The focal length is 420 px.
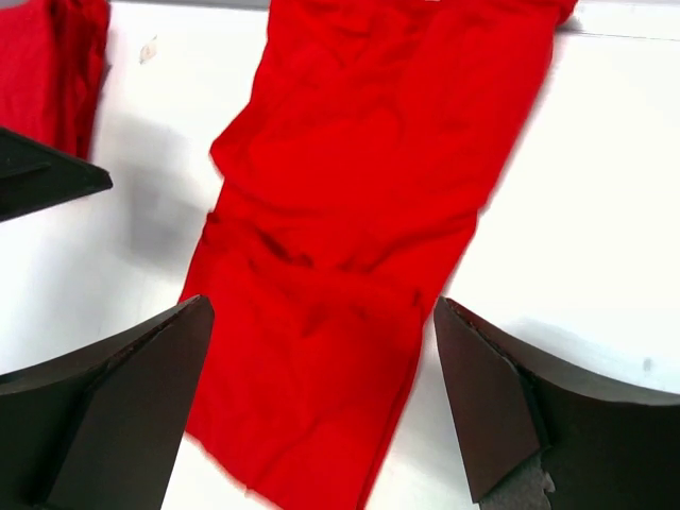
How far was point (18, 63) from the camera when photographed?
442 mm

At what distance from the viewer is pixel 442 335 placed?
0.467ft

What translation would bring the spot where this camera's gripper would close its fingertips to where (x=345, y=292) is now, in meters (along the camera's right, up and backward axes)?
(0.010, -0.006, -0.156)

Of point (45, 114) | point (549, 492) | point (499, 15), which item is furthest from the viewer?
point (45, 114)

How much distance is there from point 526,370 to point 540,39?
0.797 ft

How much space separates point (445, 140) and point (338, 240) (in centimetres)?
10.2

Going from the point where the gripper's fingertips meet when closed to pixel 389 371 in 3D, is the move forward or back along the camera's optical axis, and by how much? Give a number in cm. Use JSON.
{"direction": "forward", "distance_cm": 13.9}

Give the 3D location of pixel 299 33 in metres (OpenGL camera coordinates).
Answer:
(-0.034, 0.187, -0.339)

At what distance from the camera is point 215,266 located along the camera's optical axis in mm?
365

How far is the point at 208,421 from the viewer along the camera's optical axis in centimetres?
34.3

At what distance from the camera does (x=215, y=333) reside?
1.155ft

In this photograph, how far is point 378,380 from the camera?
291 millimetres

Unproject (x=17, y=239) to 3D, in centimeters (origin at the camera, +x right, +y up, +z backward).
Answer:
(-41.9, 2.8, -53.4)

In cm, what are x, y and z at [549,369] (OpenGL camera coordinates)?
(4.3, -2.2, -8.4)

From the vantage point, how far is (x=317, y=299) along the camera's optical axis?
315 mm

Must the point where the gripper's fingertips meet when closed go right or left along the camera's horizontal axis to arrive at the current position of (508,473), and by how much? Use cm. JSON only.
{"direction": "right", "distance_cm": 4.2}

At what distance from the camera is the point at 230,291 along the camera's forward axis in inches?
13.96

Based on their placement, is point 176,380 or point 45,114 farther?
point 45,114

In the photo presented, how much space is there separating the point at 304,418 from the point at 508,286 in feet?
0.580

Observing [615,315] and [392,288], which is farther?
[392,288]

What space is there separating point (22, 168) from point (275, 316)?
0.192 meters

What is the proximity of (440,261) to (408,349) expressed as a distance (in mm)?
63

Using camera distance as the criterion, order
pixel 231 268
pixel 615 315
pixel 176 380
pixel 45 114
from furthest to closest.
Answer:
pixel 45 114
pixel 231 268
pixel 615 315
pixel 176 380

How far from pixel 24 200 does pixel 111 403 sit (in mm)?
236

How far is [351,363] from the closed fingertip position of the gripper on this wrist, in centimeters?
16.3

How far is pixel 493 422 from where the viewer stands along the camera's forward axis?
0.096 m

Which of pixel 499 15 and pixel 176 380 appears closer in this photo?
pixel 176 380
